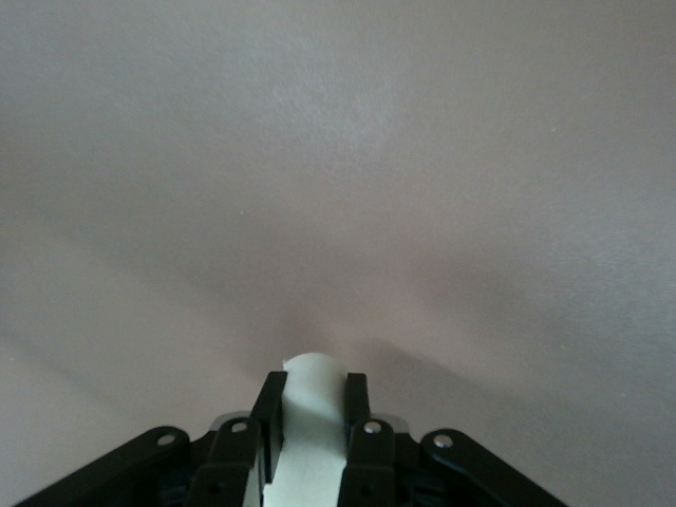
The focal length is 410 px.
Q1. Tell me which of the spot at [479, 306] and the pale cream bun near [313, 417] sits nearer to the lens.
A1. the pale cream bun near [313, 417]

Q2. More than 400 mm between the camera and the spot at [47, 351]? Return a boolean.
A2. false

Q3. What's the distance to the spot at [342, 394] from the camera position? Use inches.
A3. 6.0 in

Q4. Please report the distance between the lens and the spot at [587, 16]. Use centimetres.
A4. 17.3 cm

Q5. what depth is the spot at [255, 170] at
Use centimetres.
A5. 21.7 cm

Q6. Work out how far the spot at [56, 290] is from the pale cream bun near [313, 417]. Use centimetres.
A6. 21.2 cm

